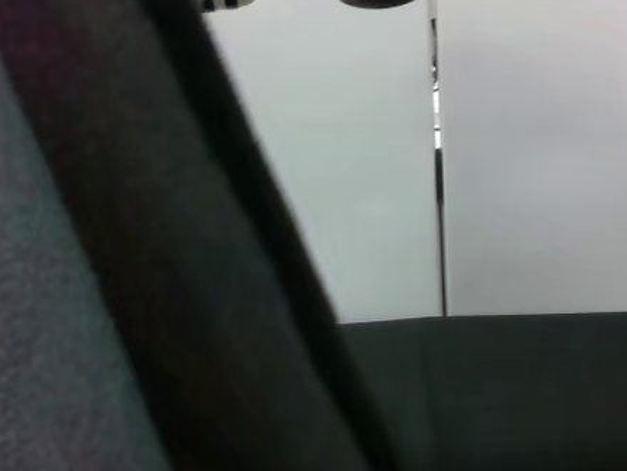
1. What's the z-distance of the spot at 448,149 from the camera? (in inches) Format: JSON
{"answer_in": 26.6}
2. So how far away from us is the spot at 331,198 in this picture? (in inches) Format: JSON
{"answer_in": 27.5}
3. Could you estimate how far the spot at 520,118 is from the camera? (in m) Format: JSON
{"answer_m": 0.661}
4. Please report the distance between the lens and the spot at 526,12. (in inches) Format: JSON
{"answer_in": 25.1}
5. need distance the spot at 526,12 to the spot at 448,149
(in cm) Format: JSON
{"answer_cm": 11.3}
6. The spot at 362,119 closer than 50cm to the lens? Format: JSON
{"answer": false}
